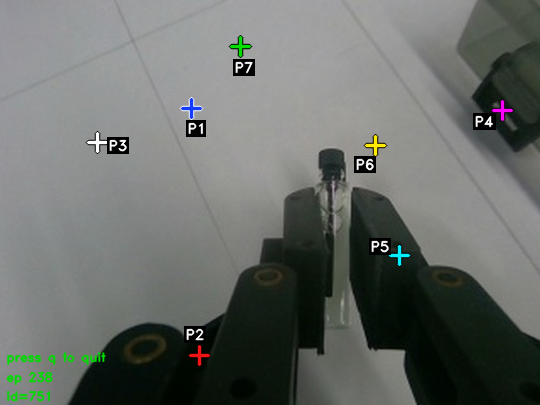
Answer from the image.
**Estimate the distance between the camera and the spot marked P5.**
7.2 cm

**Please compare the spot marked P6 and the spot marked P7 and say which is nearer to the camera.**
the spot marked P6

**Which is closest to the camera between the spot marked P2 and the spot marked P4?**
the spot marked P2

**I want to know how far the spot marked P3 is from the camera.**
15.6 cm

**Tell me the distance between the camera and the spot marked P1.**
15.5 cm

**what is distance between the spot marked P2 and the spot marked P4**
12.6 cm

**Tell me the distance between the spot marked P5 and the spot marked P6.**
7.6 cm

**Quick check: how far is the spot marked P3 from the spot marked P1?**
4.1 cm

